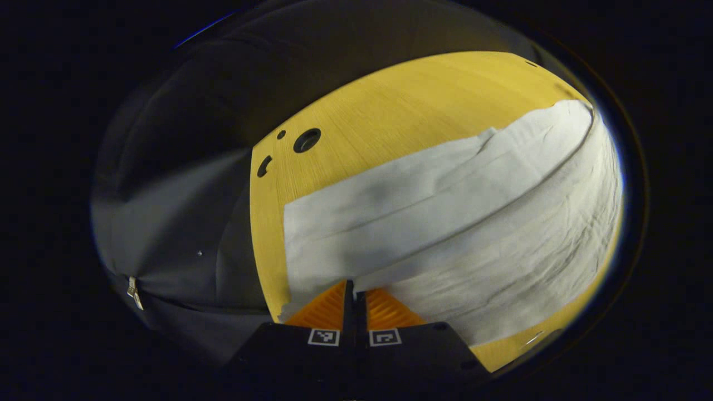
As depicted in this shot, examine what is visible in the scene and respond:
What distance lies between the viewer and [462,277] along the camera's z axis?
0.107 metres

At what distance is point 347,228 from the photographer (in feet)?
0.526

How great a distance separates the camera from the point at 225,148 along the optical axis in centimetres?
32.6

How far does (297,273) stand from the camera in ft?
0.522

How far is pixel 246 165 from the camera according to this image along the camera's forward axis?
0.404m

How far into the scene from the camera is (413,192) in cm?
15.1

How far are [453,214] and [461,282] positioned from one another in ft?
0.205

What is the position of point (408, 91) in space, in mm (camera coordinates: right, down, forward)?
(91, -225, 244)

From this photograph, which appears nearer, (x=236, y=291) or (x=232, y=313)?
(x=232, y=313)

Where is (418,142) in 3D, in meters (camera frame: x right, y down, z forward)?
(0.072, -0.082, 0.187)

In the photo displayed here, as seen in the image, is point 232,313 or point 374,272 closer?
point 374,272

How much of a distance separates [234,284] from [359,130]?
0.528 meters

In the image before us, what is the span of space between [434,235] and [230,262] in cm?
51.0

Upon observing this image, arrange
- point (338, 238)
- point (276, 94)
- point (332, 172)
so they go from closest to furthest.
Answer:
point (338, 238) < point (332, 172) < point (276, 94)

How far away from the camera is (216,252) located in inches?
14.28

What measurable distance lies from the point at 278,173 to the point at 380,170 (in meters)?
0.188

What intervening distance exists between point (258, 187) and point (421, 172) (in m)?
0.272

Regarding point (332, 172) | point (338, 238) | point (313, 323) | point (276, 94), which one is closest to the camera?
point (313, 323)

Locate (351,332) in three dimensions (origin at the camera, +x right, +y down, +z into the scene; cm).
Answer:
(-0.2, 7.4, 6.8)

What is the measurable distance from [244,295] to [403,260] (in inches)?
19.41

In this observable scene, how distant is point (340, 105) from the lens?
0.304 meters

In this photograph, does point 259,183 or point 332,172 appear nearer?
point 332,172

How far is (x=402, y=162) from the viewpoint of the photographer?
0.168 meters
